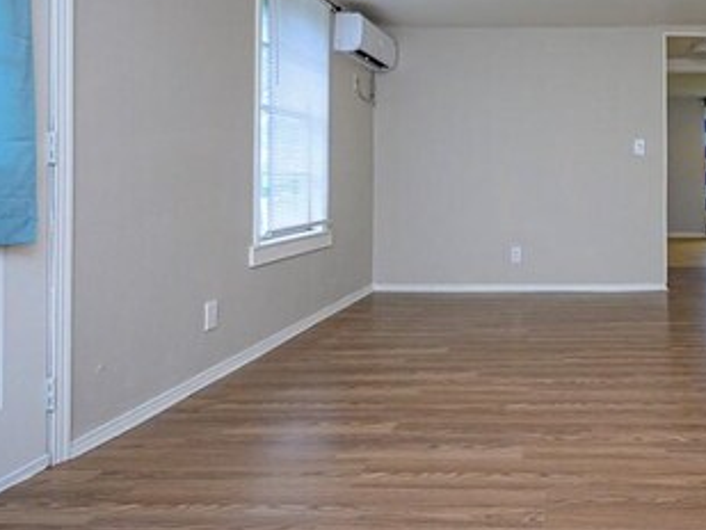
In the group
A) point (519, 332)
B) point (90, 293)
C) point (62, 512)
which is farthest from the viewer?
point (519, 332)

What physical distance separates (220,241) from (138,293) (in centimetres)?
60

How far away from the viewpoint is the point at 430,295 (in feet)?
16.7

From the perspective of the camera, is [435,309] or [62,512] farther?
[435,309]

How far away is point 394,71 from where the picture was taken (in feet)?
16.9

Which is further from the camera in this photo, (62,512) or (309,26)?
(309,26)

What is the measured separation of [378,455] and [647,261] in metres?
3.54

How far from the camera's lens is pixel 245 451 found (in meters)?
2.34

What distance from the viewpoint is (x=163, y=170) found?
2700 millimetres

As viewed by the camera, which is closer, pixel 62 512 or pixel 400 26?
pixel 62 512

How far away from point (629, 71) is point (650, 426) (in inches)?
135

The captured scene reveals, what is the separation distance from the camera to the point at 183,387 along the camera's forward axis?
2.94 meters

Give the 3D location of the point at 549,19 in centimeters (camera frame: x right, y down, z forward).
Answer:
(147, -186, 452)

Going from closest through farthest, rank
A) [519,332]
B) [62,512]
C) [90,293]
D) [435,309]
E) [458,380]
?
[62,512] → [90,293] → [458,380] → [519,332] → [435,309]

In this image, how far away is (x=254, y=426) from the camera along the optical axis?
8.45 ft

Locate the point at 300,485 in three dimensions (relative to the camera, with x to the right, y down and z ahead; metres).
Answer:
(-0.13, 0.64, 2.05)

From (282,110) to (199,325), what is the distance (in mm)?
1301

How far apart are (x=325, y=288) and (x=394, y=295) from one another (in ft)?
2.93

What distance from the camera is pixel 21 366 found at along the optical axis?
2164 millimetres

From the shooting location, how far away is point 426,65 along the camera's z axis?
5.08 meters

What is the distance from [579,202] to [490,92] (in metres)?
1.15

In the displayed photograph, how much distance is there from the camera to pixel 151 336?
2.71m

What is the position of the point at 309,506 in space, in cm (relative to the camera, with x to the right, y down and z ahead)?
(-9, 65, 192)
